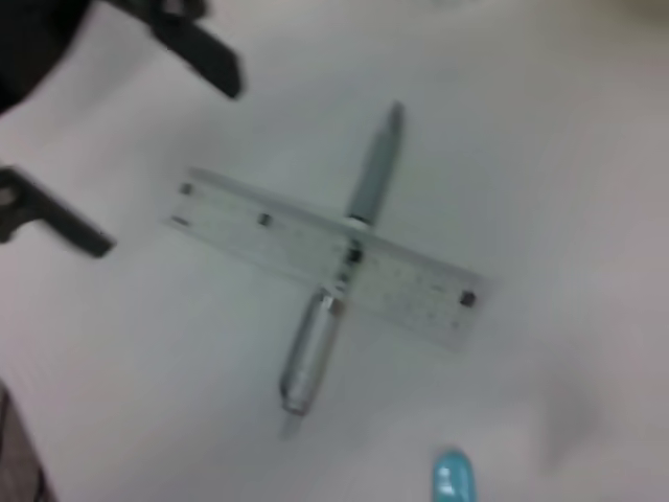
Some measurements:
Measured from the camera, the surface at [154, 328] is 0.294 m away.
Relative to the camera, the surface at [115, 235] sits at a depth of 0.313 m.
Given the surface at [73, 357] and the surface at [614, 196], the farther one from the lens is the surface at [73, 357].
Of the surface at [610, 405] and the surface at [246, 56], the camera is closer to the surface at [610, 405].
